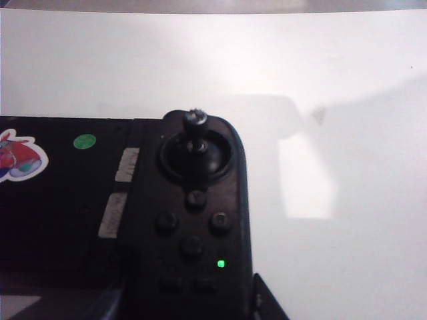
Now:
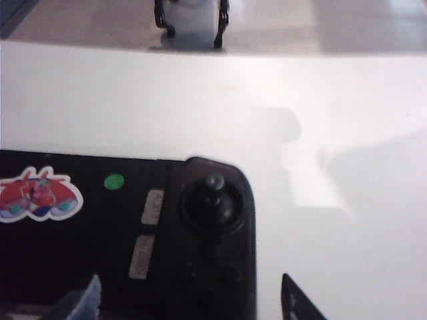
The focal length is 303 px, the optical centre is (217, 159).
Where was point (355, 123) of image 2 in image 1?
[354, 78]
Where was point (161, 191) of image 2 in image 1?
[138, 148]
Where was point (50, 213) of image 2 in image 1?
[9, 174]
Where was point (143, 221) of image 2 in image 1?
[116, 179]
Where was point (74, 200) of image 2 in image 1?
[37, 160]
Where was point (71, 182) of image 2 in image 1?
[35, 143]
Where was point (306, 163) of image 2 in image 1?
[303, 120]
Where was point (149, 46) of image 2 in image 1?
hidden
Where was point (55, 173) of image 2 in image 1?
[17, 134]
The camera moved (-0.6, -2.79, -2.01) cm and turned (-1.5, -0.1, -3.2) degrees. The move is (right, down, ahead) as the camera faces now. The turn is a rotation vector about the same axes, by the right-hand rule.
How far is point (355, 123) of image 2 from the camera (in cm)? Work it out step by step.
Match in image 1: (354, 78)
Lens distortion: small
Without the rotation = (354, 78) rotated by (1.5, 0.1, 3.2) degrees = (360, 77)
Disparity in y = 77 - 123 = -46 px
Pixels from centre = 77 - 159 = -82 px
Depth = (focal length * move down - pixels from centre * move ahead) / disparity = (303 * (-2.79) - (-82) * (-2.01)) / (-46) = (-845.37 - 164.82) / (-46) = -1010.19 / (-46) = 22.0 cm
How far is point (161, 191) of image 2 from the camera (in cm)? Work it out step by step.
Match in image 1: (138, 148)
Lens distortion: small
Without the rotation = (138, 148) rotated by (1.5, 0.1, 3.2) degrees = (139, 136)
Disparity in y = 136 - 191 = -55 px
Pixels from centre = 136 - 159 = -23 px
Depth = (focal length * move down - pixels from centre * move ahead) / disparity = (303 * (-2.79) - (-23) * (-2.01)) / (-55) = (-845.37 - 46.23) / (-55) = -891.6 / (-55) = 16.2 cm
